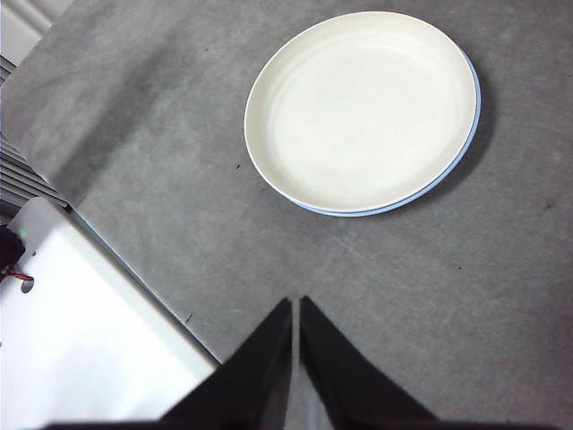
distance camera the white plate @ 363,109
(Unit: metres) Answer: approx. 0.384 metres
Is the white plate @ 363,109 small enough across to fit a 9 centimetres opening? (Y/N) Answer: N
